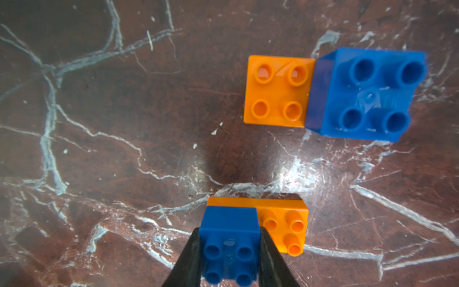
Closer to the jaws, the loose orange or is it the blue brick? the blue brick
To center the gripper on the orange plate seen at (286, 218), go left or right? right
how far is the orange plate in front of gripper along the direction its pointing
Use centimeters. 0.5 centimetres
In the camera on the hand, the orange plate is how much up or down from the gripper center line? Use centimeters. up 0.6 centimetres
